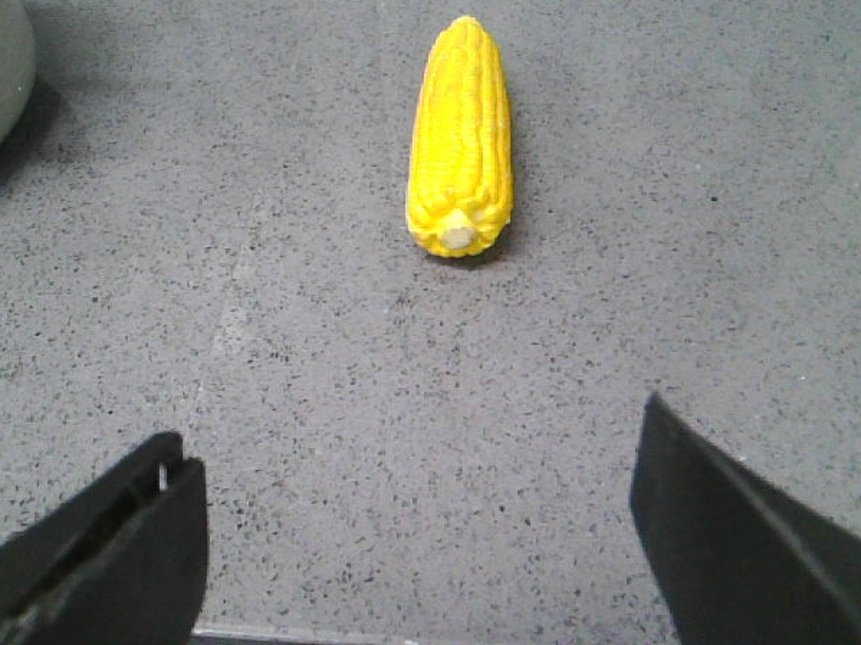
L/R of the corn w.r.t. gripper	right
depth reading for the corn (centimetres)	31
